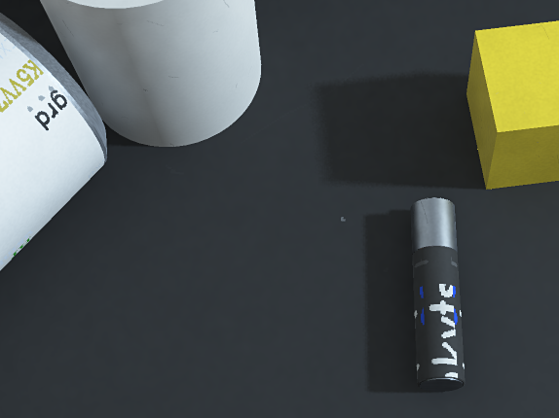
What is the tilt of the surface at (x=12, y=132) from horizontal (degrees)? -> approximately 49 degrees
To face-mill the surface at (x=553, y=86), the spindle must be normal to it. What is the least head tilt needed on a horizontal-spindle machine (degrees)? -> approximately 90 degrees
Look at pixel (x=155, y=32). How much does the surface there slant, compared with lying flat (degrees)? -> approximately 88 degrees
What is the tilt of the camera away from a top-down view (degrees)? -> approximately 27 degrees
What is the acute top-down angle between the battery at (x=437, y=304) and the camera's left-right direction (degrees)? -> approximately 89 degrees
